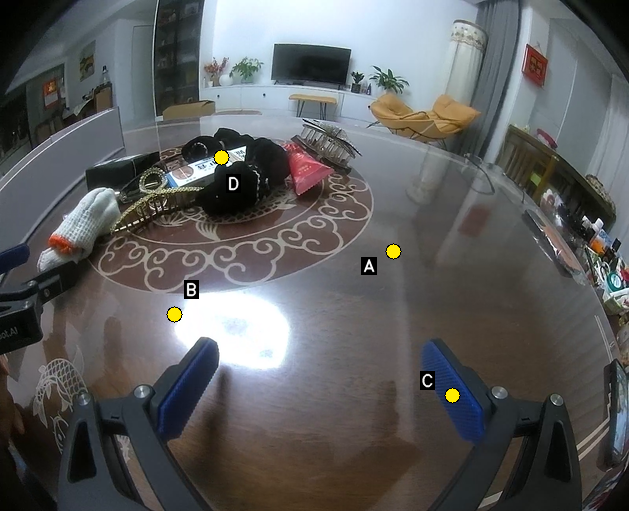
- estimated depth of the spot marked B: 13.3cm.
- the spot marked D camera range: 23.2cm.
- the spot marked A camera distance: 19.9cm.
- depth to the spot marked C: 7.3cm.
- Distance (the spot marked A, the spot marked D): 20.6cm.
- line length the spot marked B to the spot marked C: 15.8cm.
